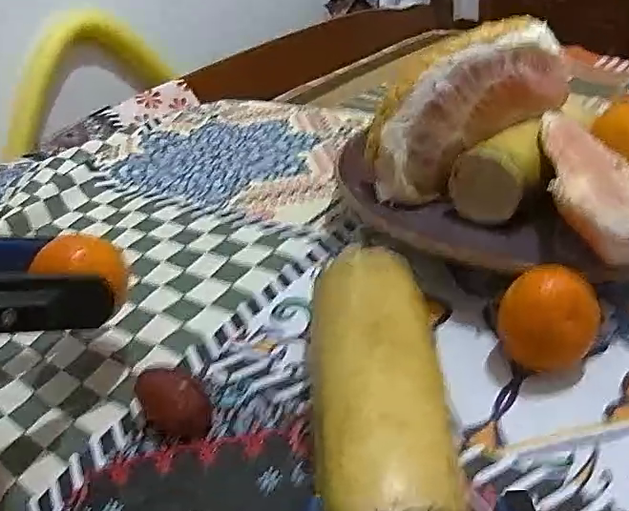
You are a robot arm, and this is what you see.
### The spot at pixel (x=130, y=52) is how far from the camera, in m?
about 1.395 meters

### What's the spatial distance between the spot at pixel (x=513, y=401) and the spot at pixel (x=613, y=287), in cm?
about 8.4 centimeters

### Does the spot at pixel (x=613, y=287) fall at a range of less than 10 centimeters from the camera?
no

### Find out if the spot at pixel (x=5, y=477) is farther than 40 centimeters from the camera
no

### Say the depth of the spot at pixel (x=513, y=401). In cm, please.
about 17.6 centimeters

